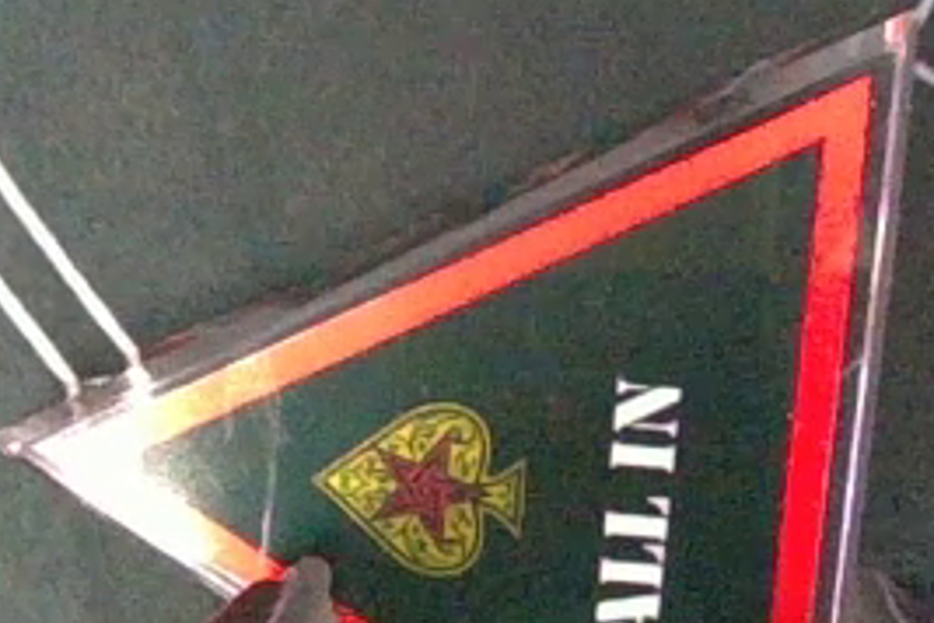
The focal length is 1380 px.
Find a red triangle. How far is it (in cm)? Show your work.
Position in the image: (564, 512)
Opposite edges: (64, 405), (861, 489)
Span in the image = sqrt((861 - 64)**2 + (489 - 405)**2) = 801 px
Physical span ~ 5.8 cm
Distance from the camera = focal length * physical span / span in the image = 1380 * 5.8 / 801 = 10.0 cm
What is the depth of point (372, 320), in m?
0.092
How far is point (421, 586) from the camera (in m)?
0.096
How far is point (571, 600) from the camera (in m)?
0.095
